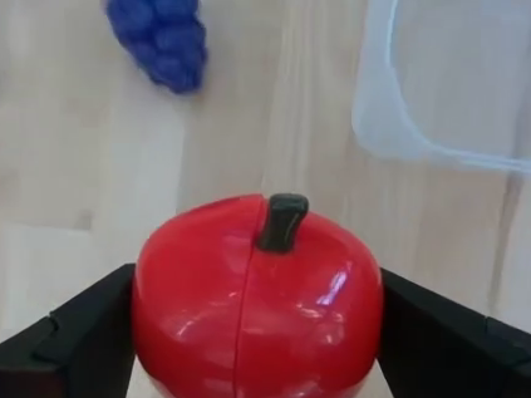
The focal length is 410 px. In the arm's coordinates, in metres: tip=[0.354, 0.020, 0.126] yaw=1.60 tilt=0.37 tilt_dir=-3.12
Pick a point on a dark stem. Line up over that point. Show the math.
Dark stem: pixel (288, 206)
Spot straight below the gripper: (260, 288)
Gap right in the image ≈ 0.003 m
Gap up in the image ≈ 0.020 m
Image right, in the arm's axes = (cos(yaw), sin(yaw)) = (cos(1.60), sin(1.60)) = (-0.029, 1.000)
Image up, in the arm's axes = (-sin(yaw), cos(yaw)) = (-1.000, -0.029)
Move = gap right × image right + gap up × image up = 0.003 × (-0.029, 1.000) + 0.020 × (-1.000, -0.029) = (-0.020, 0.002) m
Goal = tip + move = (0.354, 0.020) + (-0.020, 0.002) = (0.334, 0.022) m
Distance to move = √((-0.020)² + 0.002²) = 0.02010 m
Already lined up (within 0.02 m)? 0.02010 ≥ 0.02, so no
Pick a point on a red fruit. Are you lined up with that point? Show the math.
Red fruit: pixel (257, 284)
Spot straight below the gripper: (260, 288)
Gap right in the image ≈ -0.003 m
Gap up in the image ≈ 0.005 m
Image right, in the arm's axes = (cos(yaw), sin(yaw)) = (cos(1.60), sin(1.60)) = (-0.029, 1.000)
Image up, in the arm's axes = (-sin(yaw), cos(yaw)) = (-1.000, -0.029)
Move = gap right × image right + gap up × image up = -0.003 × (-0.029, 1.000) + 0.005 × (-1.000, -0.029) = (-0.005, -0.003) m
Goal = tip + move = (0.354, 0.020) + (-0.005, -0.003) = (0.349, 0.017) m
Distance to move = √((-0.005)² + (-0.003)²) = 0.006 m
Lined up (within 0.02 m)? 0.006 < 0.02, so yes
